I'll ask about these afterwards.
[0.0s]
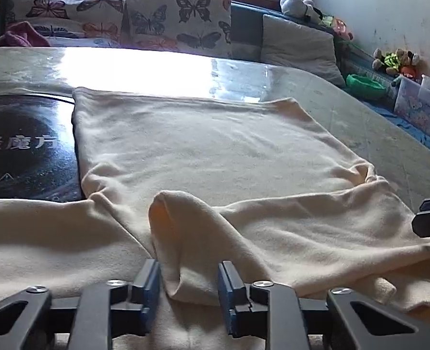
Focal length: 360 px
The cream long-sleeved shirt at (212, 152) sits 31.5 centimeters from the camera.
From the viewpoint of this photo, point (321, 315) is 9.2 centimeters away.
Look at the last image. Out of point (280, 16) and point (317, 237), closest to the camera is point (317, 237).
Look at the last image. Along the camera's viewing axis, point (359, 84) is 205.2 centimeters out.
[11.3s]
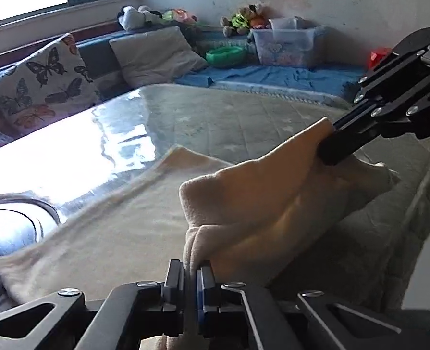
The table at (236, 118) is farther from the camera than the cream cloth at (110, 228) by 25.1 centimeters.
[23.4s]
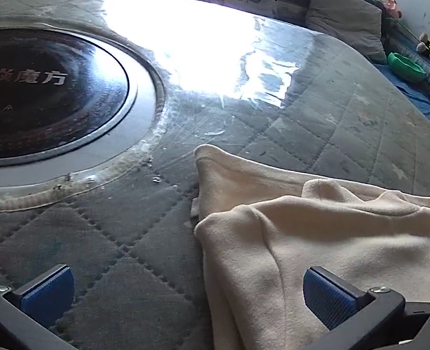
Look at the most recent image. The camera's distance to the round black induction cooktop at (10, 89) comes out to 25.2 centimeters.
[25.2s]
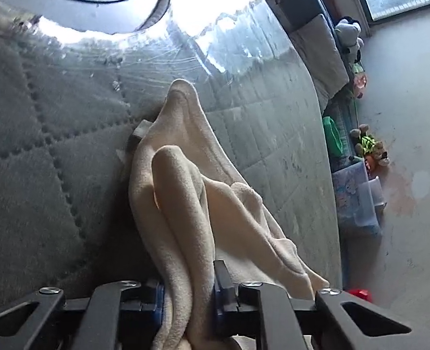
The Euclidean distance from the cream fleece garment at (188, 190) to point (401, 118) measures 267.1 centimeters.
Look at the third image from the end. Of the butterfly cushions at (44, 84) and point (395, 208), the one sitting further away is the butterfly cushions at (44, 84).
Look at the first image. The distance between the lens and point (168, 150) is 30.1 centimeters.
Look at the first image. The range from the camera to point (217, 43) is 194.6 centimeters.
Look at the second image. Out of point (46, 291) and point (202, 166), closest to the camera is point (46, 291).
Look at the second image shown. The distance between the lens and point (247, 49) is 233.7 centimeters.
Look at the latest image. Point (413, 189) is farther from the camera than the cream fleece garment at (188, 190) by 194.3 centimeters.
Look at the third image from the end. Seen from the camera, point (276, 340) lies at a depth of 7.6 centimeters.
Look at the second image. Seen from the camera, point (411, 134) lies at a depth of 47.7 centimeters.
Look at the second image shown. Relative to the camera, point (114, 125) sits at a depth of 65.4 centimeters.
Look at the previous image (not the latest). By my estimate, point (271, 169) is 24.7 centimeters from the camera.
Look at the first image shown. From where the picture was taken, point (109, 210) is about 20.1 centimeters away.
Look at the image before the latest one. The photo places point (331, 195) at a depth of 24.4 centimeters.
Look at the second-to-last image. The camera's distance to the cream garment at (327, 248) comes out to 20.0 centimeters.
